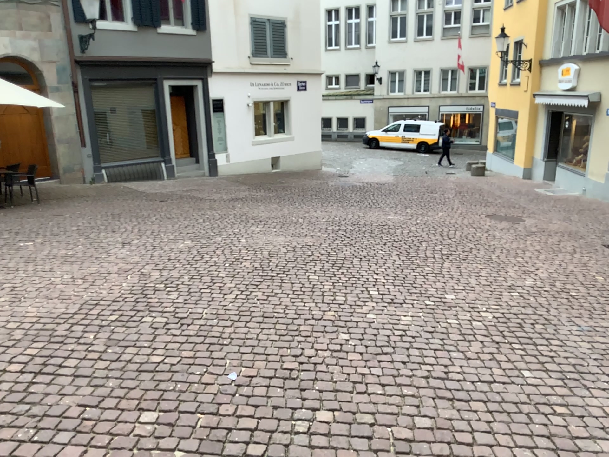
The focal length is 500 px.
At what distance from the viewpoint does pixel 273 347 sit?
3.59 m

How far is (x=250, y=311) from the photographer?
4289 millimetres

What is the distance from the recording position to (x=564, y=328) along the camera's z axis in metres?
4.30

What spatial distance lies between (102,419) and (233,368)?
0.87 metres

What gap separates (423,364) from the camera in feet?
11.3

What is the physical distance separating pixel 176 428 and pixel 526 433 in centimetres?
183

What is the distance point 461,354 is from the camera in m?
3.62

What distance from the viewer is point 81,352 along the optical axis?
3365mm

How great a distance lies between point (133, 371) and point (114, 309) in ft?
3.90

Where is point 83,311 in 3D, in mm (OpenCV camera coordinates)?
(-1768, 679, 4117)

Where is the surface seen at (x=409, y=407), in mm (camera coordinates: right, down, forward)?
(629, 1020, 2881)

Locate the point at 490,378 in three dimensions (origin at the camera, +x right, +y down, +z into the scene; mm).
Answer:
(1236, 970, 3262)

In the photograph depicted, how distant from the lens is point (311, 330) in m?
3.94

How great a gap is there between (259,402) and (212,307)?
1646mm

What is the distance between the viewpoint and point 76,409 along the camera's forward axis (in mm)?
2688

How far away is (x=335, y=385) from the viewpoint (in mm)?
3086
